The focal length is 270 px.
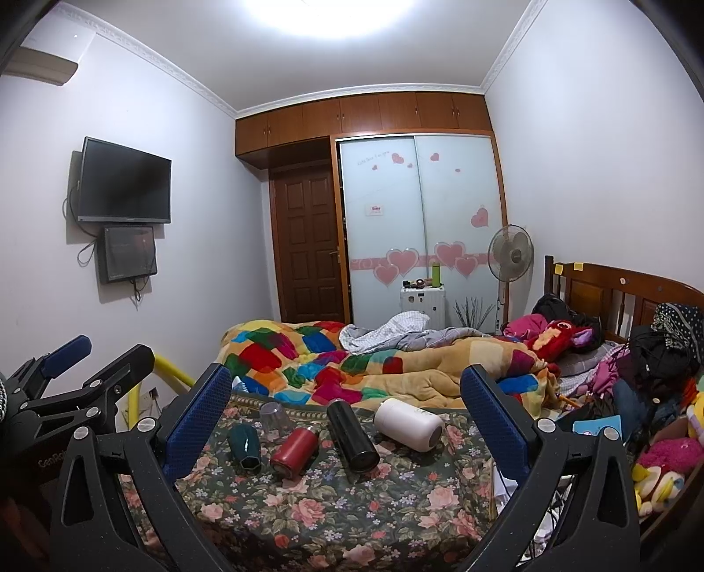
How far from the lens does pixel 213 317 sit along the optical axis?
2033 mm

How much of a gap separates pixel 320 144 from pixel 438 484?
2729mm

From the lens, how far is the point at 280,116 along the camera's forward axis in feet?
7.346

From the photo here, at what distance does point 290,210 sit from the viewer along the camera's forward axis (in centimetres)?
301.6

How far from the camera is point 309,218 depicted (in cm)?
299.1

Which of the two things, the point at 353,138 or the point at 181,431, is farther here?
the point at 353,138

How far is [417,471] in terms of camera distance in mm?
415

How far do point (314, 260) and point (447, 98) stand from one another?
2.261 metres

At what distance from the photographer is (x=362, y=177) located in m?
2.276

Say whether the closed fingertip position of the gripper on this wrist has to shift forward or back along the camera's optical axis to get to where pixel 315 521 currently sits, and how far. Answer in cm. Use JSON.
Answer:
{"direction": "forward", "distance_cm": 19.6}

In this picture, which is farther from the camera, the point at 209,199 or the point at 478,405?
the point at 209,199

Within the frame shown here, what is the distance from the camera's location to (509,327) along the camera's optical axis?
136.9 centimetres

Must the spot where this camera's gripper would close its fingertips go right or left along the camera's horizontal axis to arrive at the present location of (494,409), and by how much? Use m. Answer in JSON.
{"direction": "right", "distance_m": 0.054}

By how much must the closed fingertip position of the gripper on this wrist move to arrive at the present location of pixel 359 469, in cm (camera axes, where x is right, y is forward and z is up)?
(3.0, 30.8, -30.2)

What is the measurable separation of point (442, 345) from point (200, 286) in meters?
1.743

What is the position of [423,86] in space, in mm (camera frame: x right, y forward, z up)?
(762, 1947, 1929)

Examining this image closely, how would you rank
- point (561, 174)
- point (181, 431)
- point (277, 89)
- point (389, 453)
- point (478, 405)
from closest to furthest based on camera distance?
point (181, 431), point (478, 405), point (389, 453), point (561, 174), point (277, 89)

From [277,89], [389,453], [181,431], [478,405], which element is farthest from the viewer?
[277,89]

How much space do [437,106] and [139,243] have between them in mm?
2612

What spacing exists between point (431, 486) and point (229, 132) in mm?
2963

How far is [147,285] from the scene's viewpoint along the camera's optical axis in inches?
52.05

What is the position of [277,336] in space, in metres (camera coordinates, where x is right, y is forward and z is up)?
(-0.297, 1.199, -0.205)

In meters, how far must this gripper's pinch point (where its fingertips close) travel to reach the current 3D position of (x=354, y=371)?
0.941

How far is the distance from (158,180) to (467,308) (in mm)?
2594

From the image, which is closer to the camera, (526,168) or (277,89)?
(526,168)

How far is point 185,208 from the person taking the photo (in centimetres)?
167.6

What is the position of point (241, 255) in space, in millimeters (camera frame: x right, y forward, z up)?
(-1008, 2555, 350)
